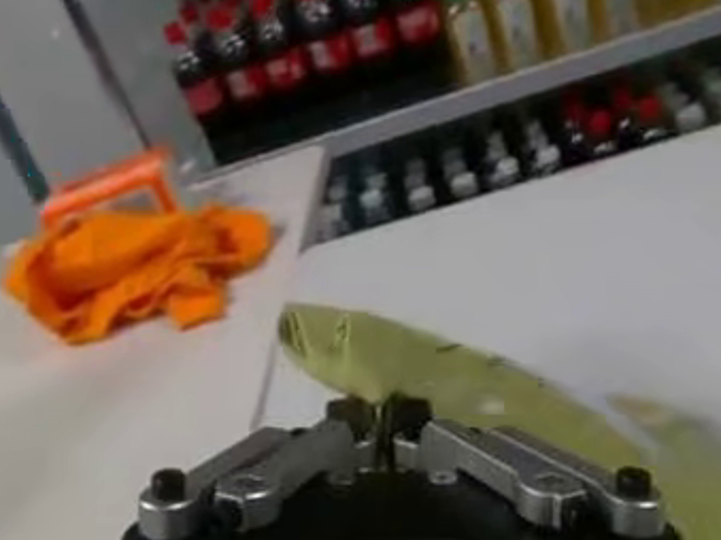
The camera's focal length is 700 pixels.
[request] Quick question, how long is the cloth near [118, 266]?
[reply] Approx. 24.7cm.
[request] Depth to the cloth near [118, 266], please.
[reply] Approx. 66.1cm.
